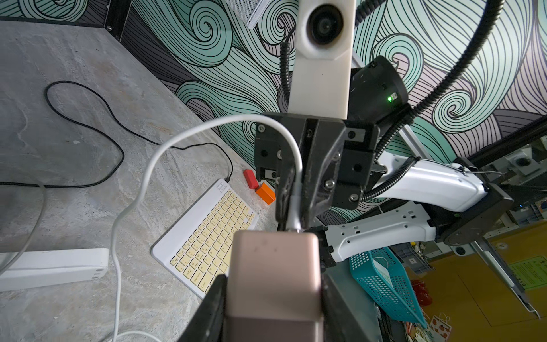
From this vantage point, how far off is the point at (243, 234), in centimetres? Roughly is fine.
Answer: approximately 9 centimetres
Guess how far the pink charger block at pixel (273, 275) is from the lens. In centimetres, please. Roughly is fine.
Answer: approximately 9 centimetres
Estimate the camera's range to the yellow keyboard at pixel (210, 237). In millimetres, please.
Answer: approximately 403 millimetres
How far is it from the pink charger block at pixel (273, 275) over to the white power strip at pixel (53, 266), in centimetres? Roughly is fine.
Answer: approximately 28 centimetres
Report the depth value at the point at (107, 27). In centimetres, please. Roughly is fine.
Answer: approximately 55 centimetres
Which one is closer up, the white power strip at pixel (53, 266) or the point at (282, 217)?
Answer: the point at (282, 217)
